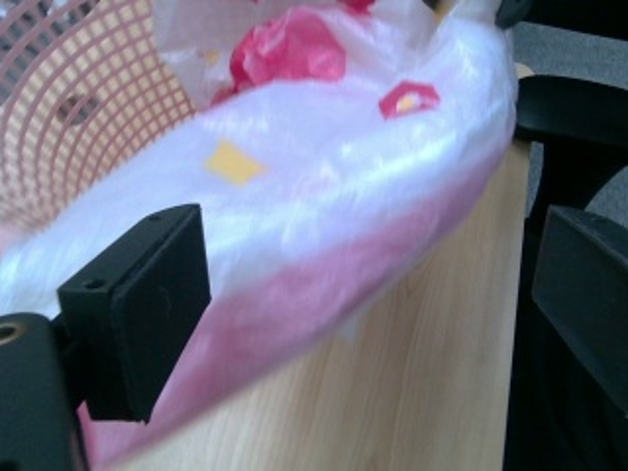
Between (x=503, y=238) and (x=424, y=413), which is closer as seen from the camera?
(x=424, y=413)

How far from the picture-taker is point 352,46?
0.675 feet

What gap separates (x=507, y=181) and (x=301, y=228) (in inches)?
14.49

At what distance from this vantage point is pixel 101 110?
324 mm

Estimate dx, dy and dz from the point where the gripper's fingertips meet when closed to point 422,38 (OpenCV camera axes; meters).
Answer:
(0.032, -0.092, 0.080)

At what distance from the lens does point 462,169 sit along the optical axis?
0.527 feet

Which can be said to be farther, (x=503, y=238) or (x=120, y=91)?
(x=503, y=238)

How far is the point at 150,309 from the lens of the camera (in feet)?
0.261

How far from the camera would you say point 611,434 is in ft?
1.083

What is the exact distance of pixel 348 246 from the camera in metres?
0.156

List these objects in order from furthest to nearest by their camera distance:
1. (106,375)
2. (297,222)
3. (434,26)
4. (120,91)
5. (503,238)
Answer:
(503,238), (120,91), (434,26), (297,222), (106,375)

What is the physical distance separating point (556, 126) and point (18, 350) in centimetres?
51.1

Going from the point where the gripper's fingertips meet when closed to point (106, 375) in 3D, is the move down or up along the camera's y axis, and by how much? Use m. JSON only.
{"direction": "down", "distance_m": 0.022}

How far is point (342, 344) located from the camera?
37.3 cm

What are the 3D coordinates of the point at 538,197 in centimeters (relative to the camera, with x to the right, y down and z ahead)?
(30.4, -5.2, 55.3)

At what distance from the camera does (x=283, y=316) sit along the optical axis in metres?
0.160

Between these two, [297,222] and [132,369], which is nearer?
[132,369]

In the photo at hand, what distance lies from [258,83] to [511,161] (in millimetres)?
341

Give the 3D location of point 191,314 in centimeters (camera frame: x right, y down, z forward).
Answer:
(-2.7, 1.8, 9.8)

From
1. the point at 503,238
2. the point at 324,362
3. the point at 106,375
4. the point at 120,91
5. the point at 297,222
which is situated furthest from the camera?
the point at 503,238

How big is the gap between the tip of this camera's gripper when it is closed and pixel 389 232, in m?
0.049

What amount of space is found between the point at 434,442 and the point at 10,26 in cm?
40.4

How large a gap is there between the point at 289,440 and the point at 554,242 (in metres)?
0.302

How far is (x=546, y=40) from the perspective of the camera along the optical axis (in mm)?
1470

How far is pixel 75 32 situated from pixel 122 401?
29.3 centimetres

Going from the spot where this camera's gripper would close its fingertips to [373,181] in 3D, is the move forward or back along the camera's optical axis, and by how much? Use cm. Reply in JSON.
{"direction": "forward", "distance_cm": 4.4}

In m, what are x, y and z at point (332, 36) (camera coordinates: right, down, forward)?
(0.010, -0.099, 0.210)
